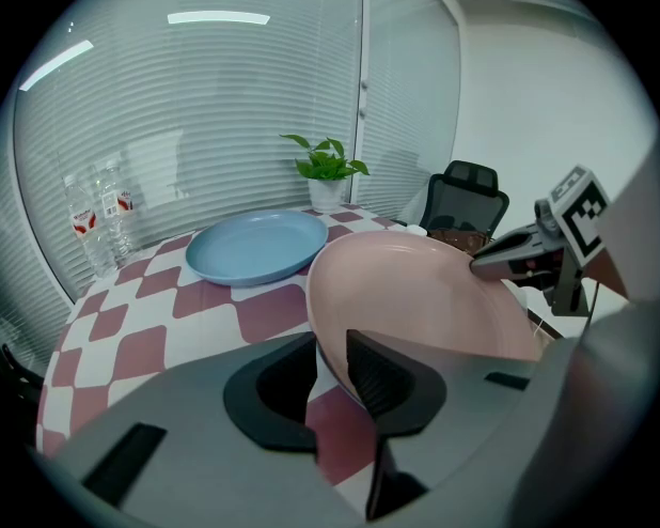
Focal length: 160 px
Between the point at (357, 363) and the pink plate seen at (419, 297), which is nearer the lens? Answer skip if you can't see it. the point at (357, 363)
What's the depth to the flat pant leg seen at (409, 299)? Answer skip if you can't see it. skip
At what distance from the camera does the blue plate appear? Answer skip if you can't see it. about 284 mm
